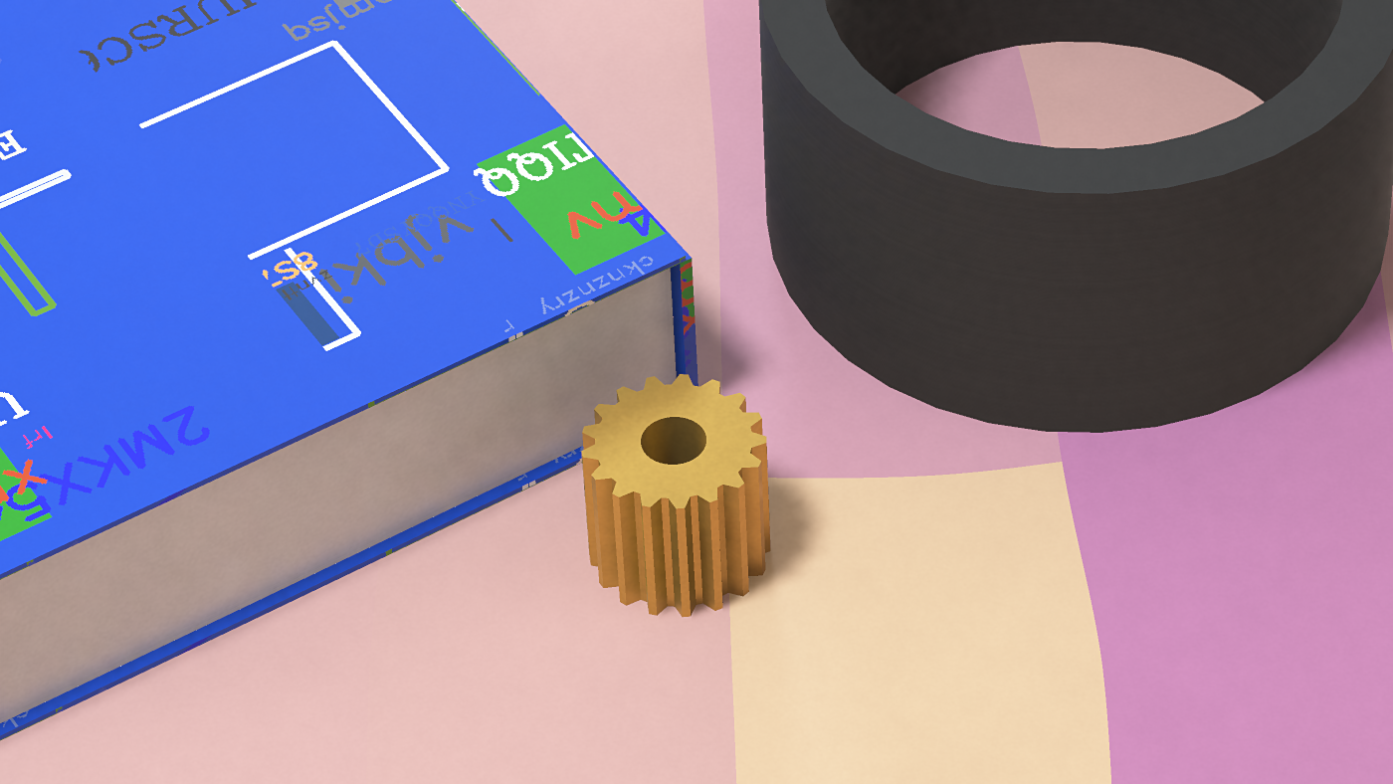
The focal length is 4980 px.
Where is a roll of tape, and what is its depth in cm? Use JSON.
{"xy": [1078, 235], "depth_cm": 69.7}
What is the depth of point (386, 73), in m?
0.738
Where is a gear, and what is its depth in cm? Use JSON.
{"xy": [677, 494], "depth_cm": 68.9}
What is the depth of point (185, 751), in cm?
68.9
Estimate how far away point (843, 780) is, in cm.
68.1
